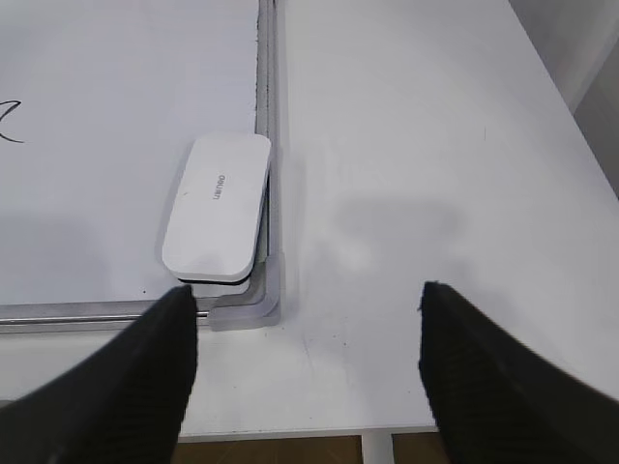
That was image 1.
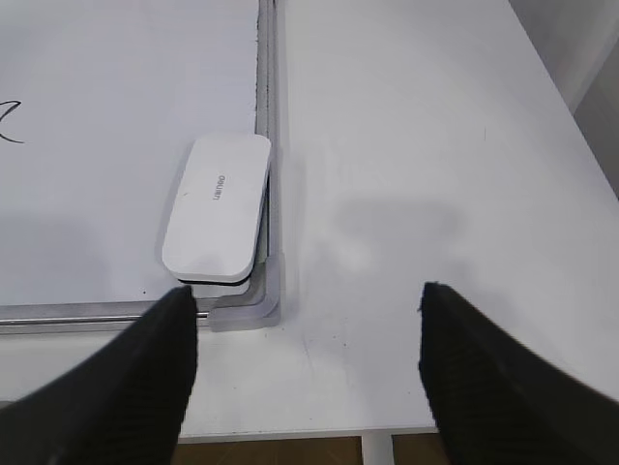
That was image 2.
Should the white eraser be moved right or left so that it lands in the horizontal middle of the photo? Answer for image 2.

right

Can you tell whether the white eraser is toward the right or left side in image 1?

left

